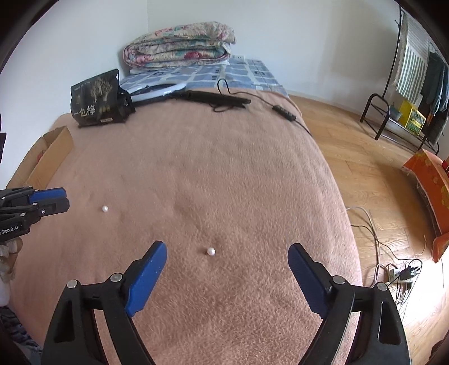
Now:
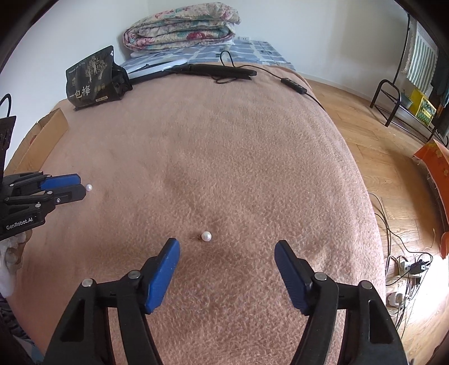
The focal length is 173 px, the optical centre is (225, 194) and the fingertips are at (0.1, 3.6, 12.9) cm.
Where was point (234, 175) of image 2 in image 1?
[231, 202]
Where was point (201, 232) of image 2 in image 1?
[206, 248]
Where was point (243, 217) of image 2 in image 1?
[239, 236]
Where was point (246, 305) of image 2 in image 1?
[243, 302]
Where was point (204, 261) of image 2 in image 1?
[210, 270]
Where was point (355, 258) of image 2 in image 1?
[331, 267]
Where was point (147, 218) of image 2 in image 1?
[161, 237]
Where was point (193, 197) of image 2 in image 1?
[199, 221]
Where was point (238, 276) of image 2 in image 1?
[236, 281]
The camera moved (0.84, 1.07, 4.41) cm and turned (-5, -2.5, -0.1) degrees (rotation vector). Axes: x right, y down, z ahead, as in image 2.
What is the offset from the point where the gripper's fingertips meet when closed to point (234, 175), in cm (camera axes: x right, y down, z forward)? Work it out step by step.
Match in image 1: (231, 202)
Lens distortion: small
Corrected for the turn = (231, 202) rotated by (5, 2.5, 0.1) degrees = (239, 187)
Shift in y = 187 − 175 = 12 px
Pixels from centre = 187 − 194 = -7 px
Depth = (focal length × move down − pixels from centre × move ahead) ÷ shift = (173 × 1.07 − (-7) × 4.41) ÷ 12 = (185.11 − (-30.87)) ÷ 12 = 215.98 ÷ 12 = 18.0 cm
Right of the camera = (x − centre x) × depth ÷ focal length = (234 − 225) × 18.0 ÷ 173 = 0.9 cm
Down from the camera = (y − centre y) × depth ÷ focal length = (175 − 194) × 18.0 ÷ 173 = -2.0 cm
From the fingertips = (right, down, depth) − fingertips = (0.9, -2.0, 18.0) − (0.1, 3.6, 12.9) = (0.8, -5.6, 5.1) cm
Between the fingers? no
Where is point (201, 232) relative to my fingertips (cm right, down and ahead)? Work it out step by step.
Match in image 1: (206, 248)
Lens distortion: small
Corrected for the turn = (206, 248) rotated by (5, 2.5, 0.1) degrees = (214, 232)
Shift in x = 214 − 201 = 13 px
Pixels from centre = 214 − 225 = -11 px
Depth = (focal length × move right − pixels from centre × move ahead) ÷ shift = (173 × 0.84 − (-11) × 4.41) ÷ 13 = (145.32 − (-48.51)) ÷ 13 = 193.83 ÷ 13 = 14.9 cm
Right of the camera = (x − centre x) × depth ÷ focal length = (201 − 225) × 14.9 ÷ 173 = -2.1 cm
Down from the camera = (y − centre y) × depth ÷ focal length = (232 − 194) × 14.9 ÷ 173 = 3.3 cm
From the fingertips = (right, down, depth) − fingertips = (-2.1, 3.3, 14.9) − (0.1, 3.6, 12.9) = (-2.2, -0.3, 2.0) cm
Between the fingers? no
